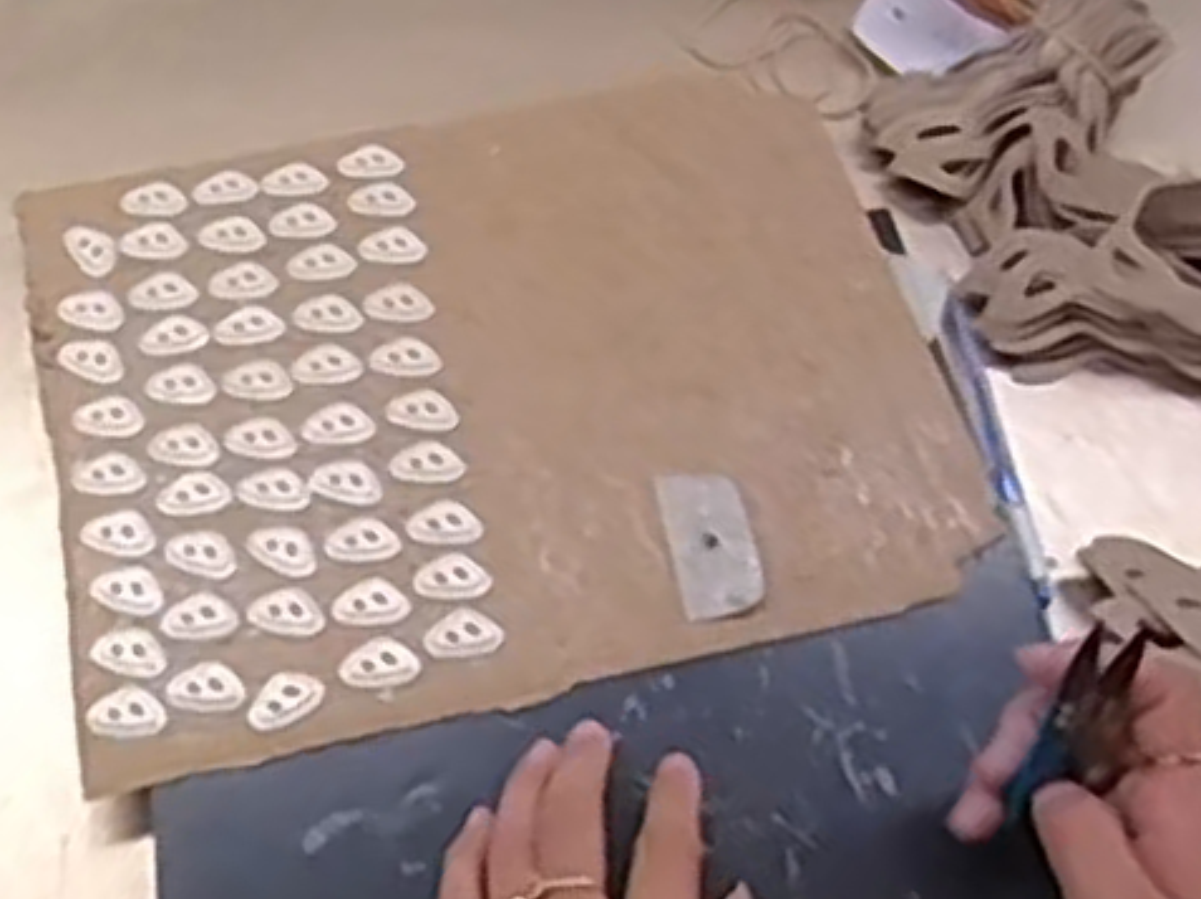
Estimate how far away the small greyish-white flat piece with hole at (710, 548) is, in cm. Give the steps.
Edges: (695, 474), (727, 619)
Real span ≈ 5.2 cm
Span in the image = √((727 - 695)² + (619 - 474)²) = 148 px
Focal length ≈ 1560 px
Distance from the camera = focal length · real span / span in the image = 1560 · 5.2 / 148 = 54.8 cm
